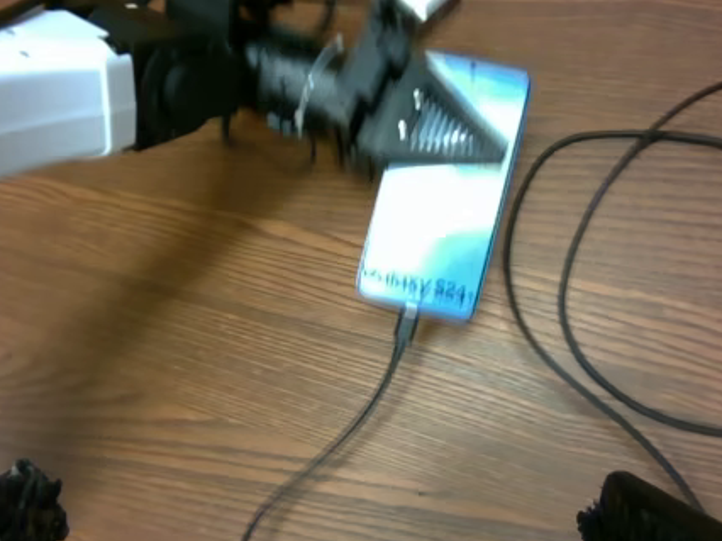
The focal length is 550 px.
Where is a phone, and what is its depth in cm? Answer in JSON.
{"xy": [441, 202], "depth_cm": 34.2}
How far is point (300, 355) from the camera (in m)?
0.420
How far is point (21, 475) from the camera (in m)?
0.086
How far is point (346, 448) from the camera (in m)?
0.397
